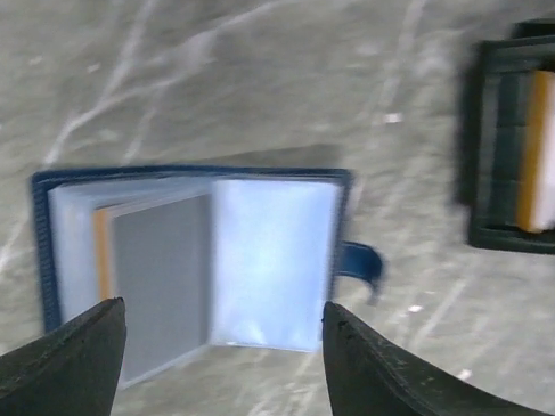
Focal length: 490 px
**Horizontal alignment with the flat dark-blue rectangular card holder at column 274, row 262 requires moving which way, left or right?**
right

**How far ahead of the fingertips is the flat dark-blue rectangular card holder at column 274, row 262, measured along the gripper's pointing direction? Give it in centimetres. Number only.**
7.7

